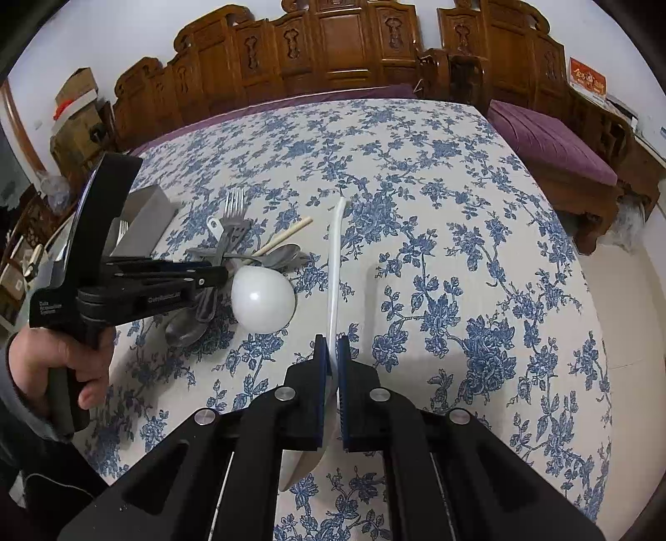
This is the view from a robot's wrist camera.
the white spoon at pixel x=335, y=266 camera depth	5.8 inches
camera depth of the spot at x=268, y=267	8.9 inches
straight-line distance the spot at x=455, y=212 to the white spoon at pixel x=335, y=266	7.0 inches
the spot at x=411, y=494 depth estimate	1.6 inches
